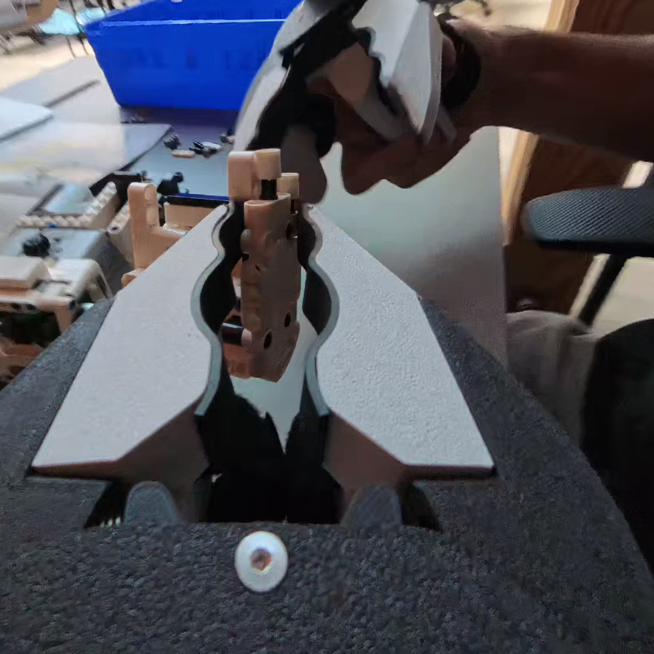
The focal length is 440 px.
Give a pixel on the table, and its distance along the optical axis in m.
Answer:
(412, 246), 0.314 m

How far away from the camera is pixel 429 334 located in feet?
0.301

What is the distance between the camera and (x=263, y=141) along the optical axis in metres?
0.198

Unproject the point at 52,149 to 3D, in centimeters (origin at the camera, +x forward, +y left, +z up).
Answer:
(42.7, 31.2, 20.2)

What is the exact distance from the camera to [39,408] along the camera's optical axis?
69 millimetres

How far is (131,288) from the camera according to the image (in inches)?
3.65

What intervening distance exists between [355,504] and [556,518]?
0.087 ft

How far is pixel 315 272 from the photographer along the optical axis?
104 millimetres

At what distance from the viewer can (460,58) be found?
239 mm

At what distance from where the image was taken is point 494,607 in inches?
2.16

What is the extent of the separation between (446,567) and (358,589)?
0.011 metres

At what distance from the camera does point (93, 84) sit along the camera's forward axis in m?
0.591

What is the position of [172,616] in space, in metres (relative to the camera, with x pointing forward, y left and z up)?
(0.049, 0.017, -0.029)
